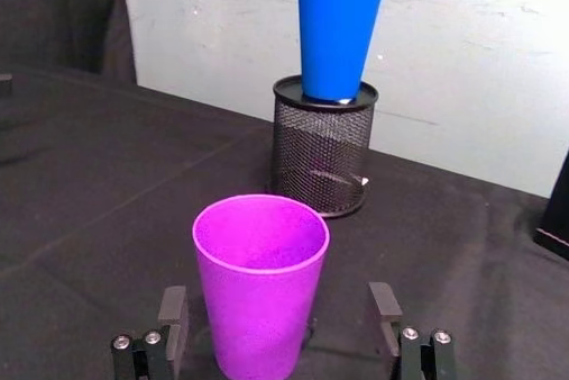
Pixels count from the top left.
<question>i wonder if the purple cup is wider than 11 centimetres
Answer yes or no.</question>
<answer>No.</answer>
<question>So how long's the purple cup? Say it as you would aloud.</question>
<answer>Nine centimetres.</answer>
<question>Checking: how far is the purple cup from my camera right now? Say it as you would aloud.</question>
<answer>Twenty-four centimetres.</answer>
